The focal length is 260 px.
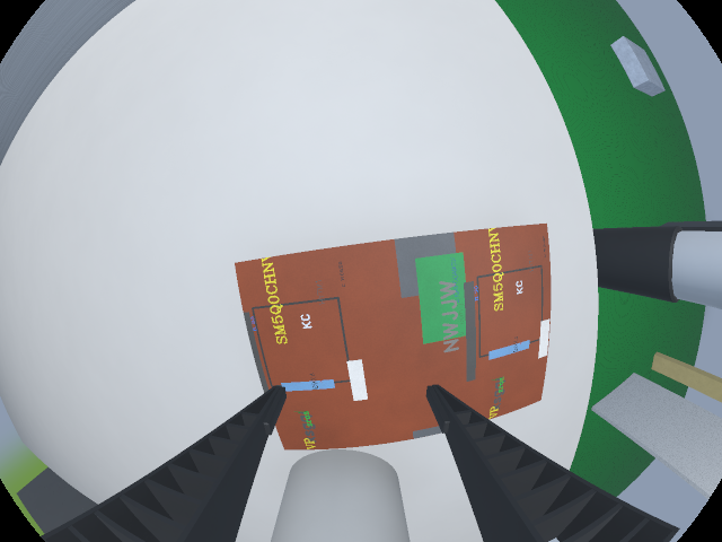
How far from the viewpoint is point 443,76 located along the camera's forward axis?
13.2 centimetres

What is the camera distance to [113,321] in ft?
0.467

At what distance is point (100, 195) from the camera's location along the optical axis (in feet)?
0.436

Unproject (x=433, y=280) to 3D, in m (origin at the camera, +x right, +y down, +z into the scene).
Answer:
(0.036, 0.005, 0.124)

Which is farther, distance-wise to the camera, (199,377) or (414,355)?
(199,377)

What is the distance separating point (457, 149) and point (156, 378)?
0.271 m

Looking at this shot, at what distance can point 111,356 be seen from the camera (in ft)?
0.476

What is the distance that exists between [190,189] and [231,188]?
0.107 ft

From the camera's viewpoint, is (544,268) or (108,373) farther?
(108,373)

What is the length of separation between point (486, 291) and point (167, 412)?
25.2 centimetres

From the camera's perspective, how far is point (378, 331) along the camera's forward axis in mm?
125

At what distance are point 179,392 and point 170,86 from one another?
0.238 metres

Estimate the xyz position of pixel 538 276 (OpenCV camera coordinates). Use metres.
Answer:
(0.102, 0.003, 0.125)

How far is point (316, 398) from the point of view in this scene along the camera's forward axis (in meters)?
0.128

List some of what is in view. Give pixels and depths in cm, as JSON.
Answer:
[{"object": "book", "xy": [399, 331], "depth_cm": 12.6}, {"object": "mug", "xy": [341, 500], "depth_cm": 10.6}]

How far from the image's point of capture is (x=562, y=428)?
0.159 m

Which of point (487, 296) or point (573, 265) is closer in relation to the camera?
point (487, 296)

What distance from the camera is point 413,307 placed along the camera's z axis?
12.5 centimetres
